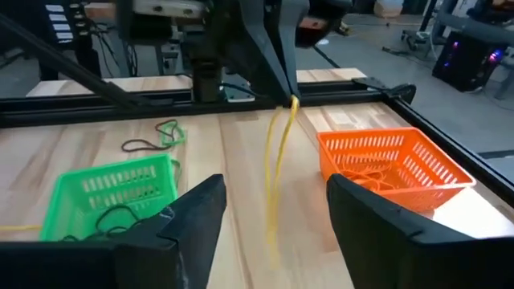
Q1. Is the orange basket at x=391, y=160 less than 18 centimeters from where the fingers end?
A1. no

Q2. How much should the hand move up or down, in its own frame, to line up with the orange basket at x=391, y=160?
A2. The TCP, moving up or down in the end effector's frame to center on the orange basket at x=391, y=160, needs to go 10.4 centimeters down.

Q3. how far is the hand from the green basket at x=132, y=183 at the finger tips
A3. Distance from the claw tips to the green basket at x=132, y=183 is estimated at 25.0 centimeters.

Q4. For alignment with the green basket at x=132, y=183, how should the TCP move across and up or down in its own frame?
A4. The sideways and vertical offset from the gripper's axis to the green basket at x=132, y=183 is 15.4 centimeters left and 9.6 centimeters down.

